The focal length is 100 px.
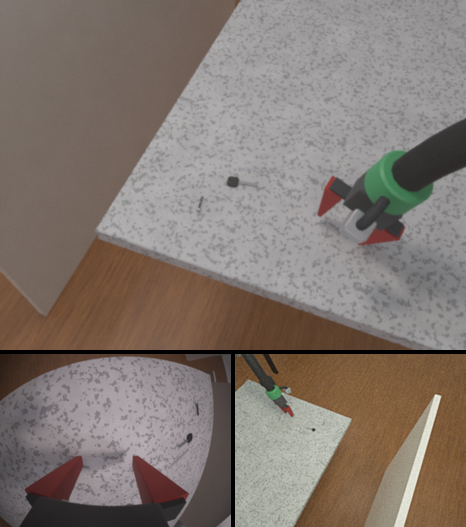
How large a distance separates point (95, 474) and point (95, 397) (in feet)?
0.344

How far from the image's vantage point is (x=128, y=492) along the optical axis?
0.566 feet

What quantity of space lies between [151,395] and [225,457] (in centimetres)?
70.0

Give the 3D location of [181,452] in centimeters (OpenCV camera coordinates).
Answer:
(14.2, 2.5, 18.4)

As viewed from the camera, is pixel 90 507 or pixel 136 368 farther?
pixel 136 368

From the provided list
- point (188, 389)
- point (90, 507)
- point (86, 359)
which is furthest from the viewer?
point (86, 359)

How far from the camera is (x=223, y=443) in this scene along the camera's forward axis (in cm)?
35.6

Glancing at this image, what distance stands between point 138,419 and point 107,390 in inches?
2.25

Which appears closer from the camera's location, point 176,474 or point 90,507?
point 90,507

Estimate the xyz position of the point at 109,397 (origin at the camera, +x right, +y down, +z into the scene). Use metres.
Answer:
(-0.007, -0.051, 0.113)

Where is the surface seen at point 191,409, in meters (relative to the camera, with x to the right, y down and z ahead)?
(0.157, -0.064, 0.159)

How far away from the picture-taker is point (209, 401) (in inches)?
6.98

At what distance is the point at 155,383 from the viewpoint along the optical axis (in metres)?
0.122

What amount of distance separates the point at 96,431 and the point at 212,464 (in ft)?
2.655

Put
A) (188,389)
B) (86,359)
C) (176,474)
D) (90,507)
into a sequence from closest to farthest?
(90,507) < (188,389) < (176,474) < (86,359)

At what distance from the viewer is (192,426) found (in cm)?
17.5

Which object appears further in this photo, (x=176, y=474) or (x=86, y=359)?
(x=86, y=359)

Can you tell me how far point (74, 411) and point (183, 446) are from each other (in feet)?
0.698

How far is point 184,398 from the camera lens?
0.479ft

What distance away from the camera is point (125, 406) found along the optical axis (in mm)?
121

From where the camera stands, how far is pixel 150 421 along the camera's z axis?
139 mm

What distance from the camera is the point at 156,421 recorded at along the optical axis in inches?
5.56

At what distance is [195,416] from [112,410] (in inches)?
7.52
